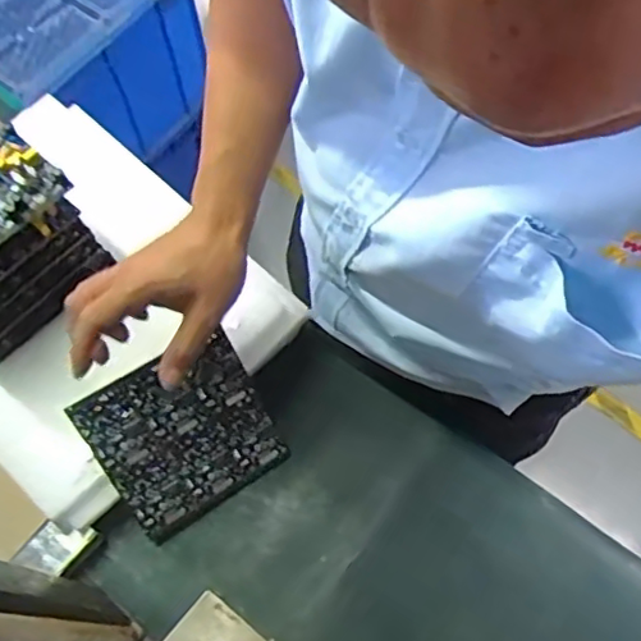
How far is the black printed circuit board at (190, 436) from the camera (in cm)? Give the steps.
Endpoints: (105, 475), (252, 380)
Real size ~ 14.5 cm
Size in the image = sqrt((252 - 105)**2 + (475 - 380)**2) = 175 px
Focal length ~ 730 px
Depth = focal length * real size / size in the image = 730 * 14.5 / 175 = 60.5 cm
